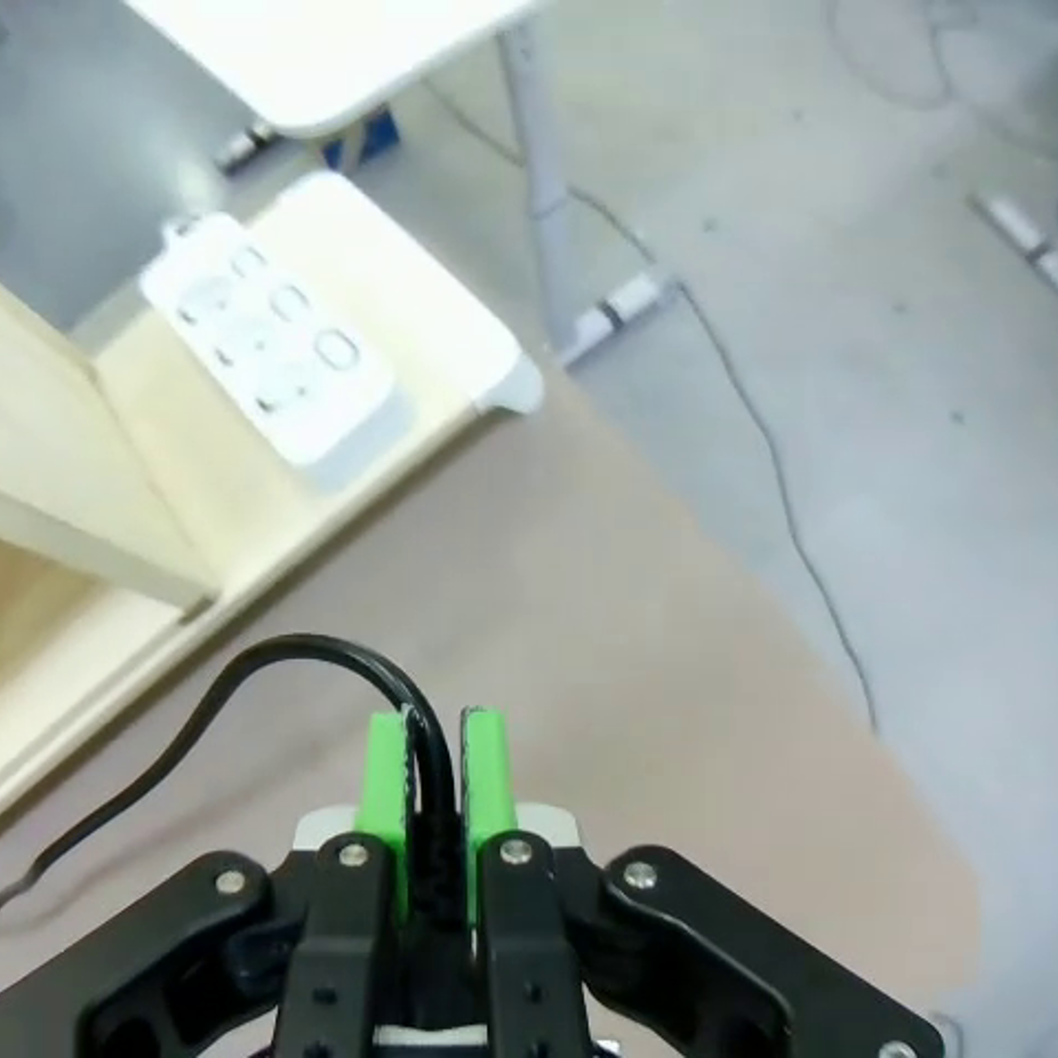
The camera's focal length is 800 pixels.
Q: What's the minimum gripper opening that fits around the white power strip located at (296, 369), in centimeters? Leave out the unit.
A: 6.7
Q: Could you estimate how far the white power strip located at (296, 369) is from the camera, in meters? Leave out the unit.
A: 0.393
